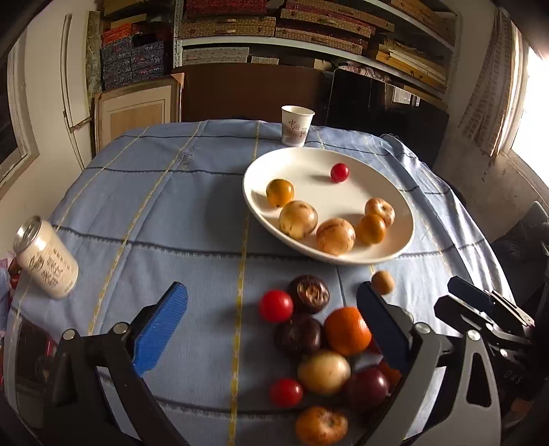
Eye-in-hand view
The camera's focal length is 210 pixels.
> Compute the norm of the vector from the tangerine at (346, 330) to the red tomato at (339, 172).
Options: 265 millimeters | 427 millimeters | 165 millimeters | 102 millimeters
265 millimeters
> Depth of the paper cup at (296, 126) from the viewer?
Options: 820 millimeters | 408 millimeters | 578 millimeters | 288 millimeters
408 millimeters
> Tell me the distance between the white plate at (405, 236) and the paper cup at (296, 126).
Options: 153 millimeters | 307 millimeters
307 millimeters
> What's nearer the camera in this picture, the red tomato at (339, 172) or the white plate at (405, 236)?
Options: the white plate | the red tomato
the white plate
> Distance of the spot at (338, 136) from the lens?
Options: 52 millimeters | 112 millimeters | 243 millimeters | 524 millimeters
524 millimeters
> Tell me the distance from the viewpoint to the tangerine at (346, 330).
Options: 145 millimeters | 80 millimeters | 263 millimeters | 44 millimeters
145 millimeters
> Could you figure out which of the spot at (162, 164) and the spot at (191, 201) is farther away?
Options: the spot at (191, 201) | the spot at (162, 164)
the spot at (162, 164)
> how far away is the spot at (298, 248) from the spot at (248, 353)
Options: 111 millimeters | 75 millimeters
111 millimeters
